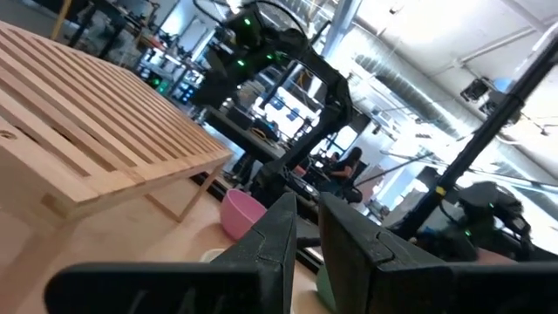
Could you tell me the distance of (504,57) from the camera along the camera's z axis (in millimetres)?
2830

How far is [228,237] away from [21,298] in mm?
457

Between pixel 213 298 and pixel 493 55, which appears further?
pixel 493 55

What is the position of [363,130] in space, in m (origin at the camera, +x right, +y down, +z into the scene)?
(1.436, -0.516, 4.959)

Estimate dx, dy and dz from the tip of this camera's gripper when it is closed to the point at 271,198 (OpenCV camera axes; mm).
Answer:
(-37, 89, 679)

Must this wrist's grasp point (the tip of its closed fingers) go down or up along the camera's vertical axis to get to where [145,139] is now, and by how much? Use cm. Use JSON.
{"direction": "up", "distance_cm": 4.0}

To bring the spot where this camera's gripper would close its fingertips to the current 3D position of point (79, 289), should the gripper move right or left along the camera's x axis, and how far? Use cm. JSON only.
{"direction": "left", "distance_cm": 3.5}

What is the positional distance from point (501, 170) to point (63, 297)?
17.341ft

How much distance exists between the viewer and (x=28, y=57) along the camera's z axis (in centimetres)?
26.0

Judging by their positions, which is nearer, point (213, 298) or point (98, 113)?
point (213, 298)

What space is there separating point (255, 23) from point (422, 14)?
3242 millimetres

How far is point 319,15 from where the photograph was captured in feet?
13.388

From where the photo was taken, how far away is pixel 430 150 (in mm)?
4731

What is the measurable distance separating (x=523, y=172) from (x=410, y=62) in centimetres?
223.8

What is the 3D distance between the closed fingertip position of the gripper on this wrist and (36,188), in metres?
0.143

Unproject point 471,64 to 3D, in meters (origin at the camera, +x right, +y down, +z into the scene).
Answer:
(2.197, -1.107, 3.232)

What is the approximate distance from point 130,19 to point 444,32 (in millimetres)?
3559

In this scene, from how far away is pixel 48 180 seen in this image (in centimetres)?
14.6

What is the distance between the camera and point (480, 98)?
3.222 meters

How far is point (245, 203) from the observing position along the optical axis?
0.698m

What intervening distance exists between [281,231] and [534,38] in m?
3.436

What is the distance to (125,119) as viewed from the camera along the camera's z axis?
0.289m

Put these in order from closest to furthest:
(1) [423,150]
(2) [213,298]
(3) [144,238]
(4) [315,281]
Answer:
(2) [213,298]
(3) [144,238]
(4) [315,281]
(1) [423,150]

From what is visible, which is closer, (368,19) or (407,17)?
(407,17)

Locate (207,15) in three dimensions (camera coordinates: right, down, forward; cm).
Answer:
(-111.8, -217.4, 422.1)

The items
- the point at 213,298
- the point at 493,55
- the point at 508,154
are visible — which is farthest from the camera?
the point at 508,154

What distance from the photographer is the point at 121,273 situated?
34mm
